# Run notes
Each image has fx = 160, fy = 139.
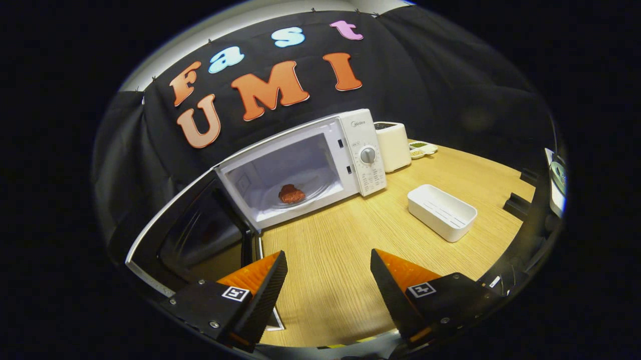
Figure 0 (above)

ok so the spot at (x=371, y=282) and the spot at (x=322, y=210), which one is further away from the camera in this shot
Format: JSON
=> {"result": "spot at (x=322, y=210)"}
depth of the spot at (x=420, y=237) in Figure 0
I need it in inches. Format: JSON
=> {"result_in": 10.4}
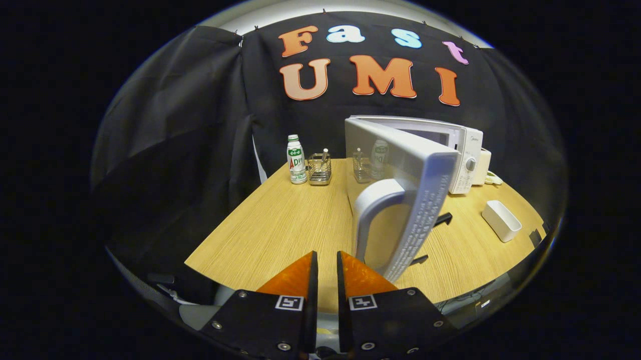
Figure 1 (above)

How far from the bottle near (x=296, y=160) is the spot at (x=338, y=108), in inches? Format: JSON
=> {"result_in": 17.5}
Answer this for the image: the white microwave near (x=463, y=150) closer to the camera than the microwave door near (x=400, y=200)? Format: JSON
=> {"result": false}
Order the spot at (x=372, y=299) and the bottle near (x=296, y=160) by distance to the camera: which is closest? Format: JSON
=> {"result": "spot at (x=372, y=299)"}
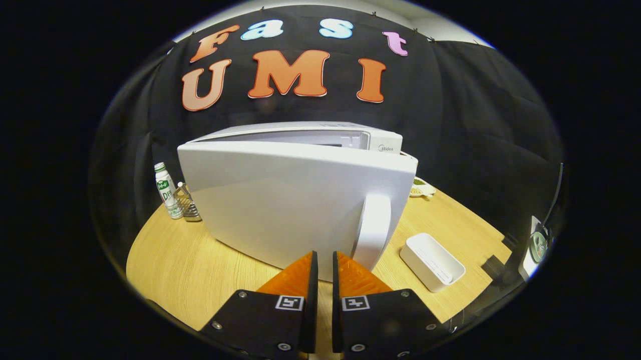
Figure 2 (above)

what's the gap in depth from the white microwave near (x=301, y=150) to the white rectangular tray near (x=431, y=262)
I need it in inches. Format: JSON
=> {"result_in": 4.0}
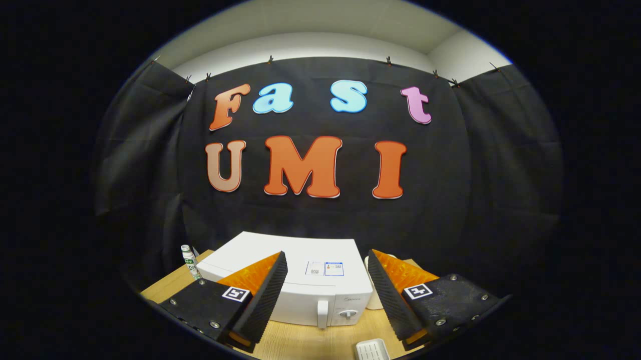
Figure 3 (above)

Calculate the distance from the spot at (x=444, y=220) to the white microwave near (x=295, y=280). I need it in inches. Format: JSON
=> {"result_in": 32.3}
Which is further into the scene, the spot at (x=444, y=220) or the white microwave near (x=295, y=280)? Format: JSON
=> {"result": "spot at (x=444, y=220)"}
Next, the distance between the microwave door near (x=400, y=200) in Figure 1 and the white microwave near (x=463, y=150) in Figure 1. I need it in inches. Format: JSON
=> {"result_in": 16.2}
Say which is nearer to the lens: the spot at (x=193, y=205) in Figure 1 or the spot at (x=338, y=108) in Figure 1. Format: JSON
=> {"result": "spot at (x=193, y=205) in Figure 1"}
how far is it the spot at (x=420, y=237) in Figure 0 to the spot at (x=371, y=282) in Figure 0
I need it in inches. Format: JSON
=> {"result_in": 5.4}
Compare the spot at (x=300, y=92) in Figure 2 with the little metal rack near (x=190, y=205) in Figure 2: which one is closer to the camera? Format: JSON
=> {"result": "little metal rack near (x=190, y=205) in Figure 2"}
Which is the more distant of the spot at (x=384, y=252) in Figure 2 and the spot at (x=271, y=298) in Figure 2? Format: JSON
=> {"result": "spot at (x=384, y=252) in Figure 2"}
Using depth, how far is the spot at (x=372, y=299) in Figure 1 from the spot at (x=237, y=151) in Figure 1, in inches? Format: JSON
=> {"result_in": 39.7}
